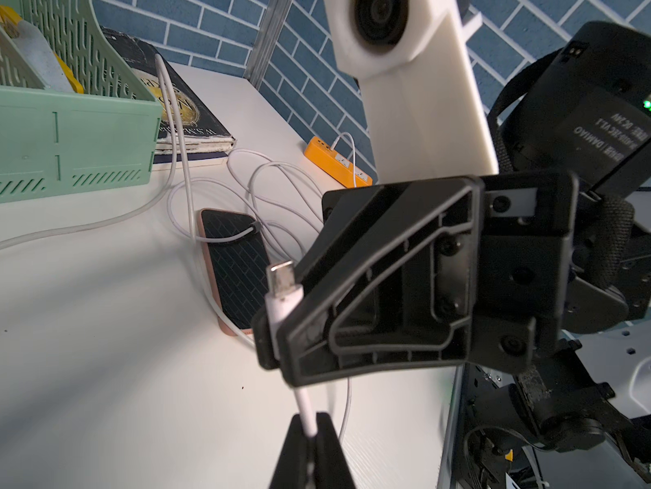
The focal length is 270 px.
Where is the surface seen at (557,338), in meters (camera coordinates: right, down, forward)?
(0.082, 0.031, 0.100)

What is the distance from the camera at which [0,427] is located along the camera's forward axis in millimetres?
133

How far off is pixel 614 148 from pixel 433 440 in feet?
1.014

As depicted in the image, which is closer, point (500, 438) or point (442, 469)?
point (442, 469)

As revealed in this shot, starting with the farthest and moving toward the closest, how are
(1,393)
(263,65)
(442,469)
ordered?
1. (263,65)
2. (442,469)
3. (1,393)

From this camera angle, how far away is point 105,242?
0.739 feet

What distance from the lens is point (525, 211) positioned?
102mm

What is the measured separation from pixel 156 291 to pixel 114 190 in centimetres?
11.5

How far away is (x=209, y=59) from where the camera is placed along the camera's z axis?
59.3cm

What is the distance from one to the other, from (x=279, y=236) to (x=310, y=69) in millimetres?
461

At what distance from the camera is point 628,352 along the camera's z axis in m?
0.266

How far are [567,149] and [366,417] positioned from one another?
0.259m

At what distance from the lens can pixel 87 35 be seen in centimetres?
26.0

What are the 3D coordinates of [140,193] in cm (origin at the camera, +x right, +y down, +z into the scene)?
(-19.3, -4.9, 27.6)

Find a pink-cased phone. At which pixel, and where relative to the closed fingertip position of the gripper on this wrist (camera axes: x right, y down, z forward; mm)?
(237, 272), offset (-85, -28, 180)

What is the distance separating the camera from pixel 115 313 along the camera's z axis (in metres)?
0.197

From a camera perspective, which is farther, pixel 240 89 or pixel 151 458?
pixel 240 89

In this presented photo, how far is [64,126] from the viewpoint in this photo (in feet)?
0.650
